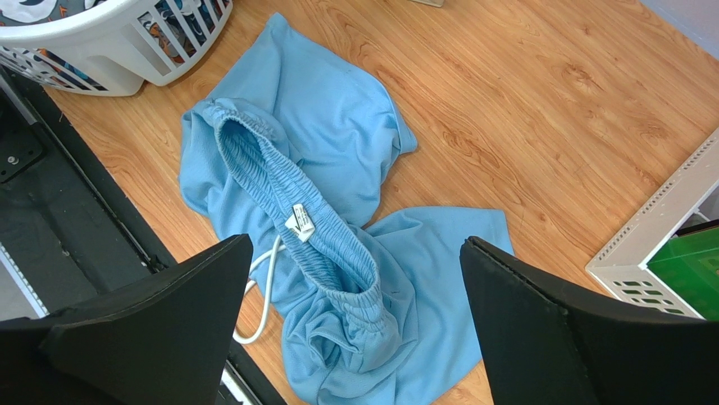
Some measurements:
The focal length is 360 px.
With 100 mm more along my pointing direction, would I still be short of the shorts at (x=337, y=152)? yes
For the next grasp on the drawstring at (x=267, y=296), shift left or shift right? left
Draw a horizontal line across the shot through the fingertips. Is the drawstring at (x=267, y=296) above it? no
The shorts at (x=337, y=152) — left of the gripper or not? yes
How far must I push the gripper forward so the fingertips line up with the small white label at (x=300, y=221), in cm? 15.1 cm
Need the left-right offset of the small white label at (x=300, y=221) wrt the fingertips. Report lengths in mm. left: 59 mm
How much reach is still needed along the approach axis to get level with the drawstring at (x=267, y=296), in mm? 94 mm
